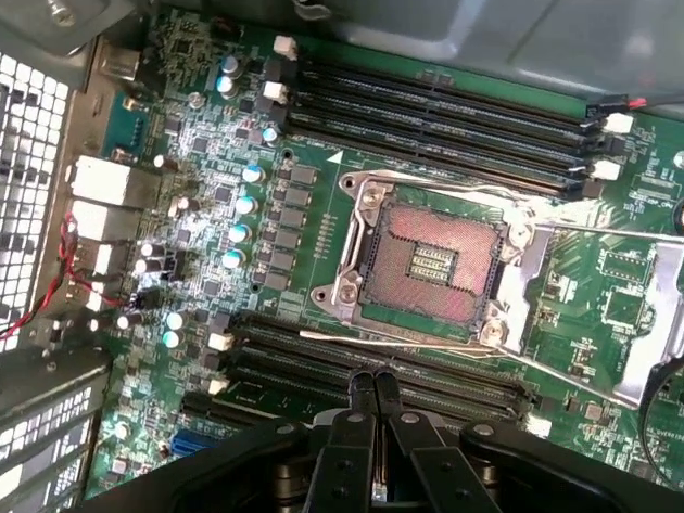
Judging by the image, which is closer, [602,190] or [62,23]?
[62,23]

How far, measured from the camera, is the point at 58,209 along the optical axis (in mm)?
181

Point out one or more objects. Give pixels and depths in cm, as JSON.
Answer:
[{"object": "bare socket", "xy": [431, 263], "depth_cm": 20.2}]

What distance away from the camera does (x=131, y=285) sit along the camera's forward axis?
21.4cm

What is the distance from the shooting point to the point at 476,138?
197 mm

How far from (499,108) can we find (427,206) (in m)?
0.054

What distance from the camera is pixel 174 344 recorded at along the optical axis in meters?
0.205

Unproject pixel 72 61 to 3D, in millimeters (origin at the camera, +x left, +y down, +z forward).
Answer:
(108, -78, 170)

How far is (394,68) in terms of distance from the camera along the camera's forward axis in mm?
200

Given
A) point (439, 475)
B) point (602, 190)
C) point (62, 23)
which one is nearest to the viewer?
point (439, 475)

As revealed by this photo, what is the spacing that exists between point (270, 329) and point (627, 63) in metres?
0.183

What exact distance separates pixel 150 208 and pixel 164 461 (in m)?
0.129

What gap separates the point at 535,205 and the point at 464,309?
0.190ft

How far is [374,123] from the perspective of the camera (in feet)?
0.650

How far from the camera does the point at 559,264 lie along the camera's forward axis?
198 mm

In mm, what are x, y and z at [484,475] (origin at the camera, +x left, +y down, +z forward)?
(-33, 50, 96)

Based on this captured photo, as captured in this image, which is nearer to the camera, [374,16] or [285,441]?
[285,441]

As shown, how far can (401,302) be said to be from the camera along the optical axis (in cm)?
20.2
